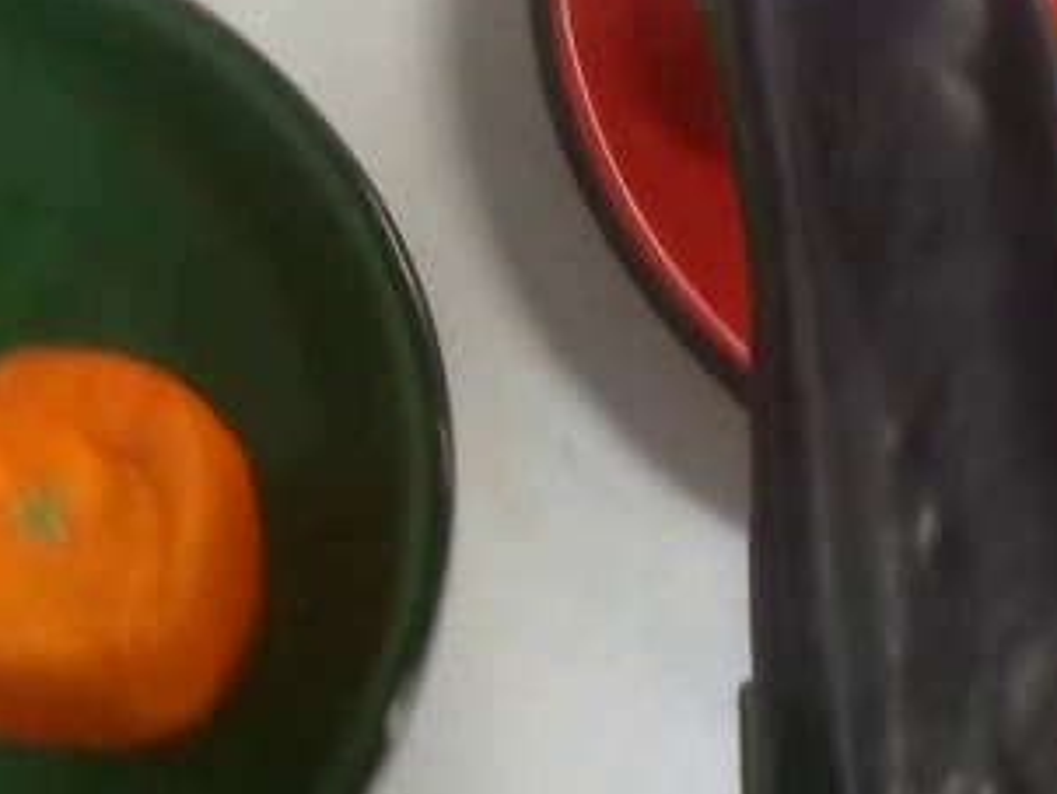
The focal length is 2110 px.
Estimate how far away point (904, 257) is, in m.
0.17
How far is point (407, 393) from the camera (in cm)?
35.8
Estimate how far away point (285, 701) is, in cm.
35.8
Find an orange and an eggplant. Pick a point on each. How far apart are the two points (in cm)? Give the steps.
Orange: at (71, 571), depth ≈ 32.5 cm
Eggplant: at (967, 589), depth ≈ 16.5 cm
Gap across the image ≈ 11.1 cm
Depth gap = 32.5 − 16.5 = 16.0 cm
Total distance = √(gap across the image² + depth gap²) = √(11.1² + 16.0²) = 19.5 cm
